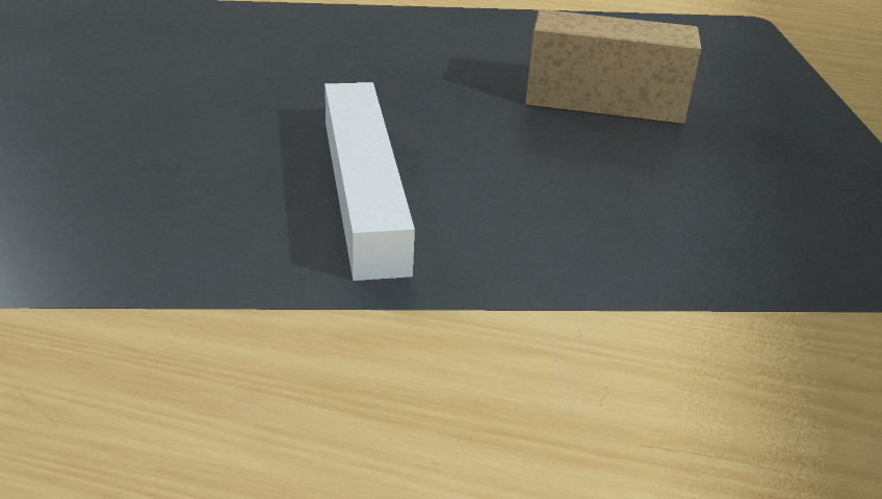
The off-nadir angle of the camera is 55 degrees.
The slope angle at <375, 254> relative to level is 90 degrees.
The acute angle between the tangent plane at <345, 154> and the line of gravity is 90 degrees.
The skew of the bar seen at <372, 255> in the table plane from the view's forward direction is 13 degrees.
